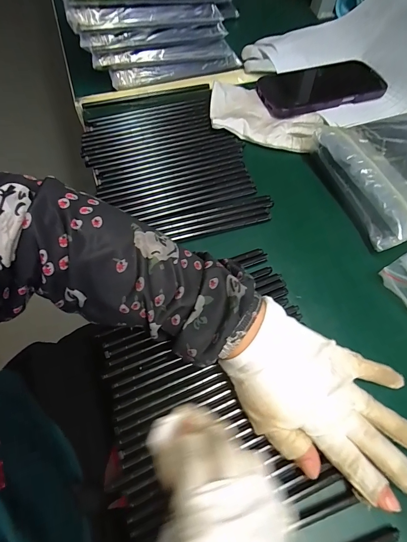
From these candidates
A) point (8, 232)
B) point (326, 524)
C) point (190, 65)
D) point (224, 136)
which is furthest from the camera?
point (190, 65)

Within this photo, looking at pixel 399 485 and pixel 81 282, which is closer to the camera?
pixel 81 282

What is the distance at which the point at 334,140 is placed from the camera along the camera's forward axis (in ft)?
1.138

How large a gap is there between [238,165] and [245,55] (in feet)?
0.752

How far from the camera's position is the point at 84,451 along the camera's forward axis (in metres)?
0.381

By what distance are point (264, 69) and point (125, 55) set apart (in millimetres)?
200

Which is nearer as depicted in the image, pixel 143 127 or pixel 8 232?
pixel 8 232

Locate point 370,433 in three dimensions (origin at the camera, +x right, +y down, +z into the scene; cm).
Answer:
(12.2, 11.9, 23.2)

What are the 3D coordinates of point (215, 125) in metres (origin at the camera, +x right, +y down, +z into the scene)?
(0.015, -0.180, 0.392)

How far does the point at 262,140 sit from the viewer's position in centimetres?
39.7

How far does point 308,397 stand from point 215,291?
0.102m

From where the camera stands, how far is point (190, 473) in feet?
0.610

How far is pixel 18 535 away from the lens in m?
0.192

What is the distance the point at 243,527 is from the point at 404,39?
617mm

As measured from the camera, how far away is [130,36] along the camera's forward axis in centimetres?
40.5

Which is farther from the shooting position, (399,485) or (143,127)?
(143,127)

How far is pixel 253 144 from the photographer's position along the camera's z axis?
404 mm

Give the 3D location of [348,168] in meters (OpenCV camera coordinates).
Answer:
(0.150, -0.107, 0.330)

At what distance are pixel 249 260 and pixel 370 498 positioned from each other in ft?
0.678

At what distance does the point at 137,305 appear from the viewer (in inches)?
8.27

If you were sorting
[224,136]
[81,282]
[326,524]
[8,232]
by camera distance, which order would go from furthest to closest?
1. [224,136]
2. [326,524]
3. [81,282]
4. [8,232]

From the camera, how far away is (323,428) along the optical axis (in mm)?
226

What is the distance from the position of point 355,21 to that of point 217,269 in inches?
21.53
